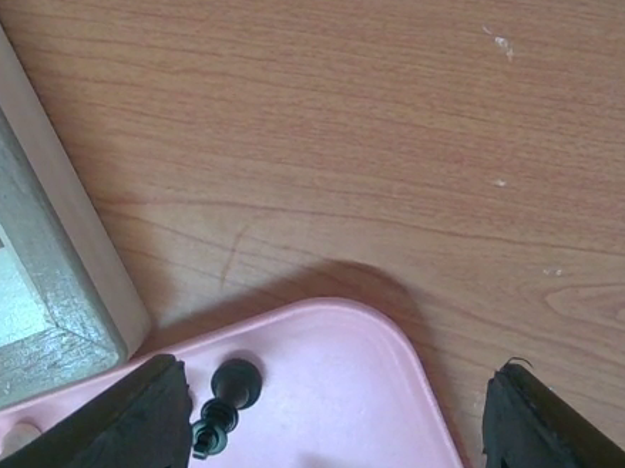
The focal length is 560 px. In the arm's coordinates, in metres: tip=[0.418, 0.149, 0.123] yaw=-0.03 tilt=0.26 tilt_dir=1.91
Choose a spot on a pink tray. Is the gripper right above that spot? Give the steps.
Pink tray: at (345, 418)
Spot straight below the gripper: (372, 225)
Offset right in the picture: about -0.010 m
Offset up in the picture: about -0.078 m
Picture right, in the arm's axes = (cos(yaw), sin(yaw)) = (cos(-0.03), sin(-0.03)) = (1.000, -0.030)
Picture up, in the arm's axes = (-sin(yaw), cos(yaw)) = (0.030, 1.000)
Move = offset right * picture right + offset up * picture up = -0.010 * (1.000, -0.030) + (-0.078) * (0.030, 1.000) = (-0.012, -0.078) m
Goal = tip + move = (0.418, 0.149) + (-0.012, -0.078) = (0.406, 0.071) m
Distance to move = sqrt((-0.012)^2 + (-0.078)^2) = 0.079 m
Lined up (within 0.02 m)? 0.079 >= 0.02, so no
